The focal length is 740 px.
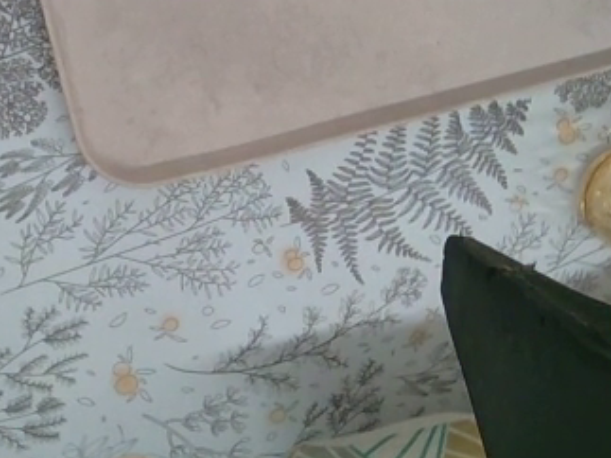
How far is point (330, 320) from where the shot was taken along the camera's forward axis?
17.73 inches

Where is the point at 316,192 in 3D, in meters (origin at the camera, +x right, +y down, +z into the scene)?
(0.006, -0.022, 0.426)

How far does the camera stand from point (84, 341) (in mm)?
407

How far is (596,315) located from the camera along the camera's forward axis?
0.347 ft

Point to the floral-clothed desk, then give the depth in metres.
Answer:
(174, 248), 0.409 metres

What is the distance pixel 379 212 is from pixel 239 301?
96mm

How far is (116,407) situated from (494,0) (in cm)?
31.6

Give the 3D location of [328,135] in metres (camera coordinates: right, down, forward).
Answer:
(0.012, -0.052, 0.415)

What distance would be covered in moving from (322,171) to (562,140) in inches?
5.98

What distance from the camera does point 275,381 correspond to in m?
0.450

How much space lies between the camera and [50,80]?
364 mm

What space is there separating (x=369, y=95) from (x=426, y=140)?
0.046 metres

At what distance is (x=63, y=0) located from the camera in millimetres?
353

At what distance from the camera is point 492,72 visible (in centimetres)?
43.7

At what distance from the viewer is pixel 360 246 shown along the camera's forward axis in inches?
17.46

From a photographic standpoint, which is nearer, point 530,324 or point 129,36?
point 530,324

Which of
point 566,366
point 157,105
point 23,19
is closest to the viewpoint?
point 566,366

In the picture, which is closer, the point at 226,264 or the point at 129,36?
the point at 129,36
